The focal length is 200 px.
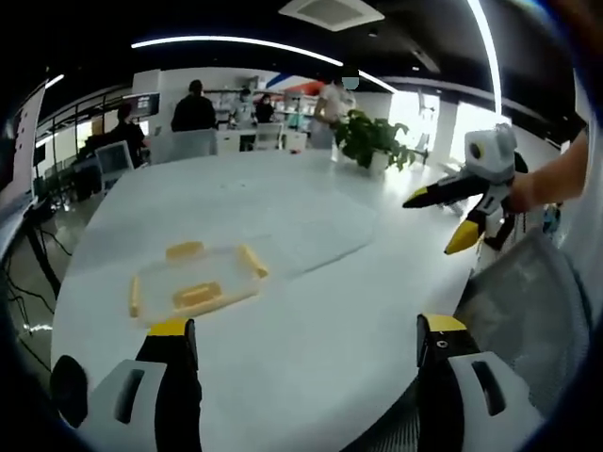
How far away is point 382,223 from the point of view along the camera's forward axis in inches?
17.78

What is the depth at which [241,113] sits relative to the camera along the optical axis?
352.3 centimetres

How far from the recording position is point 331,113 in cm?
145.4

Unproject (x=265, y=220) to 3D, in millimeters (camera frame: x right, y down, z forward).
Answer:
(-85, -12, 405)

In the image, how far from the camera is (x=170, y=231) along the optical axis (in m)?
0.334

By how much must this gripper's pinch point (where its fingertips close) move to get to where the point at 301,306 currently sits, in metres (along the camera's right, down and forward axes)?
(-0.003, 0.048, 0.109)

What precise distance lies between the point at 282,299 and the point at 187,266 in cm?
15.5

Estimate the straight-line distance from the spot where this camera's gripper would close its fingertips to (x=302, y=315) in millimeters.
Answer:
110

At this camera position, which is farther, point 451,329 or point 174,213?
point 174,213

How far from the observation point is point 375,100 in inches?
192.06

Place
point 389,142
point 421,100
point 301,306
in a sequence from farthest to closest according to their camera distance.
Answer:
1. point 421,100
2. point 389,142
3. point 301,306

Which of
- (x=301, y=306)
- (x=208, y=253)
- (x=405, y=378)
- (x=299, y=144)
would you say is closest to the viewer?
(x=405, y=378)

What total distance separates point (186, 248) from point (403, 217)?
1.677ft

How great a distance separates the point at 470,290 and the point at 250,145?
3158mm

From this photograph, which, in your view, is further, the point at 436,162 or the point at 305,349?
the point at 436,162

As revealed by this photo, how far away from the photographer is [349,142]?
81.5 centimetres

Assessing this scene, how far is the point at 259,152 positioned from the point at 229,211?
82.0 cm

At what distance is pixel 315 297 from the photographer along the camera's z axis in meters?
0.247

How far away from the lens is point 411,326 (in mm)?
208

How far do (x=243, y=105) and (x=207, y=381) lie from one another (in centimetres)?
446.9

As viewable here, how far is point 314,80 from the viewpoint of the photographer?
14.989ft

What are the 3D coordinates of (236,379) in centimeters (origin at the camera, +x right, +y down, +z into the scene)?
(-6.6, 14.5, 13.9)

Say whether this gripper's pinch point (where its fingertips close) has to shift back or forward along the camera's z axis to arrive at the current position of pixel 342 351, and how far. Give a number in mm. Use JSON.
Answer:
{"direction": "forward", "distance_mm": 56}

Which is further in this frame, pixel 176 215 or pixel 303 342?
pixel 176 215

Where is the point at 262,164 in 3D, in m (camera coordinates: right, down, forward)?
(-0.196, -0.277, 0.844)

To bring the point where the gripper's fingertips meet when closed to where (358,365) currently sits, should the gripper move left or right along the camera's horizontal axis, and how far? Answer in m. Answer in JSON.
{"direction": "right", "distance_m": 0.056}

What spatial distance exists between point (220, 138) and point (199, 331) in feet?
9.755
